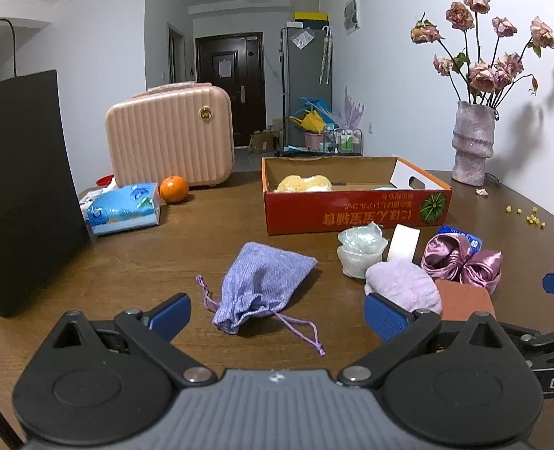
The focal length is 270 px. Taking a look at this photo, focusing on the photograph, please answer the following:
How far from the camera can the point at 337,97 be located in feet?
8.746

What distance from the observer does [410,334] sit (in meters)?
0.077

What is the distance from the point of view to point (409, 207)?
41.1cm

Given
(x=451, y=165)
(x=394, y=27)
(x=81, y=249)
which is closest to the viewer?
(x=81, y=249)

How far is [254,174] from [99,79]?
2714 mm

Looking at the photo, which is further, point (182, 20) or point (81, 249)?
point (182, 20)

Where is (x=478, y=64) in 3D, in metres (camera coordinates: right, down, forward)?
(0.453, -0.363, 0.406)

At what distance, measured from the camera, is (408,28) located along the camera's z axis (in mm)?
1101

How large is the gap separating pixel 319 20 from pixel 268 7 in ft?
5.728

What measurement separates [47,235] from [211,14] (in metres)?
4.959

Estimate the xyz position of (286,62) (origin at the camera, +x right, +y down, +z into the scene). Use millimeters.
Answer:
(109, -1839, 2691)

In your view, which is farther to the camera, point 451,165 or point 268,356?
point 451,165

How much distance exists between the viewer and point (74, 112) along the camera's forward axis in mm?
2238

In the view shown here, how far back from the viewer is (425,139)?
47.95 inches

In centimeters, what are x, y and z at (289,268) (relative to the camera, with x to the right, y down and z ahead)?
(1.3, 4.8, 29.7)

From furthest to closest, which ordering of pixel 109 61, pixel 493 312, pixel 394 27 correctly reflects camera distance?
pixel 109 61 → pixel 394 27 → pixel 493 312

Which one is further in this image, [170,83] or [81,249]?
[170,83]

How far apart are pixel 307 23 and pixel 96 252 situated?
3.289 m

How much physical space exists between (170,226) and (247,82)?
4.629 metres

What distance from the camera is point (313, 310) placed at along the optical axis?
0.914 ft

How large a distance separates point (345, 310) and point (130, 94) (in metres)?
2.941

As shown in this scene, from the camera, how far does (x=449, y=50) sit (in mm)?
841

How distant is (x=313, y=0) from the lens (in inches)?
108.93
